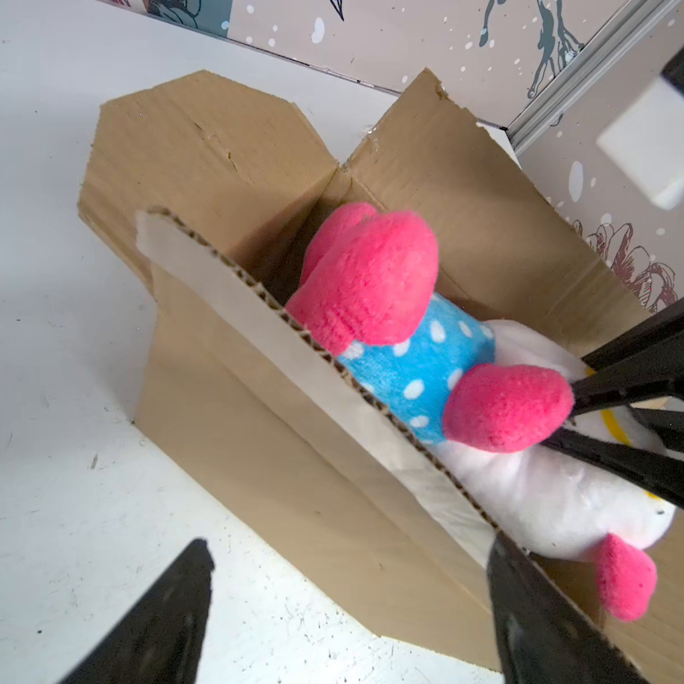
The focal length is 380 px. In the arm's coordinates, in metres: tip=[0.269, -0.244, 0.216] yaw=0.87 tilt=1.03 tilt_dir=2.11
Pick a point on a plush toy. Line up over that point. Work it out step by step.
Plush toy: at (473, 381)
Spot straight below the gripper: (197, 551)
Error right in the picture ~ 0.053 m
Error up in the picture ~ 0.052 m
Picture right, in the arm's axes = (cos(yaw), sin(yaw)) = (cos(0.87), sin(0.87)) = (0.645, 0.764)
Picture up, in the arm's axes = (-sin(yaw), cos(yaw)) = (-0.764, 0.645)
Move = error right * picture right + error up * picture up = 0.053 * (0.645, 0.764) + 0.052 * (-0.764, 0.645) = (-0.006, 0.074) m
Target = tip + move = (0.269, -0.244) + (-0.006, 0.074) = (0.263, -0.170) m
Length of the move = sqrt((-0.006)**2 + 0.074**2) = 0.074 m
Lined up before the move (within 0.02 m)? 0.074 >= 0.02, so no
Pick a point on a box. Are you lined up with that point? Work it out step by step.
Box: at (215, 181)
Spot straight below the gripper: (197, 551)
Error right in the picture ~ -0.044 m (measured in the arm's xy plane; from this camera angle, the point appears right of the landing spot)
Error up in the picture ~ 0.129 m
Picture right, in the arm's axes = (cos(yaw), sin(yaw)) = (cos(0.87), sin(0.87)) = (0.645, 0.764)
Picture up, in the arm's axes = (-sin(yaw), cos(yaw)) = (-0.764, 0.645)
Move = error right * picture right + error up * picture up = -0.044 * (0.645, 0.764) + 0.129 * (-0.764, 0.645) = (-0.127, 0.050) m
Target = tip + move = (0.269, -0.244) + (-0.127, 0.050) = (0.142, -0.194) m
Length of the move = sqrt((-0.127)**2 + 0.050**2) = 0.136 m
Lined up (within 0.02 m)? 0.136 >= 0.02, so no
